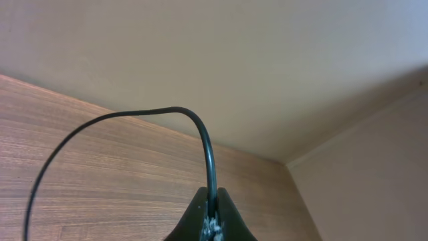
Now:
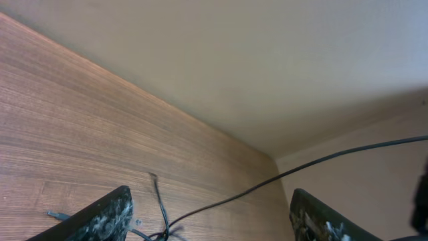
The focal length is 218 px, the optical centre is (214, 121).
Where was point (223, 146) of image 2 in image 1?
[230, 161]
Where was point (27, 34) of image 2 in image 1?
[29, 90]
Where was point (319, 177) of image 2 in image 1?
[333, 174]
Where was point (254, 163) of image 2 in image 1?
[264, 171]
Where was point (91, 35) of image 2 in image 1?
[88, 79]
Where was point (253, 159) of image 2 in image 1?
[263, 168]
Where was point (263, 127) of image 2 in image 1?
[266, 135]
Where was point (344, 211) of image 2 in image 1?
[364, 206]
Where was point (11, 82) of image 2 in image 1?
[20, 137]
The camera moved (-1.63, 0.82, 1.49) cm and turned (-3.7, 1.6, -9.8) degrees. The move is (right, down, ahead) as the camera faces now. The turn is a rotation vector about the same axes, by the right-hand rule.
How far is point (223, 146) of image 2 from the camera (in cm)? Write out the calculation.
In image 1: (230, 161)
Lens distortion: small
With the camera's turn undone = (230, 161) rotated by (3.7, -1.6, 9.8) degrees = (218, 148)
Disparity in x = 218 − 223 = -5 px, too small to triangulate
Depth ≈ 77.8 cm
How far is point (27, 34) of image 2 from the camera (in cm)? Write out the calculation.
In image 1: (29, 90)
Lens distortion: small
With the camera's turn undone = (29, 90) rotated by (3.7, -1.6, 9.8) degrees = (25, 42)
Disparity in y = 42 − 34 = 8 px, too small to triangulate
Depth ≈ 40.6 cm
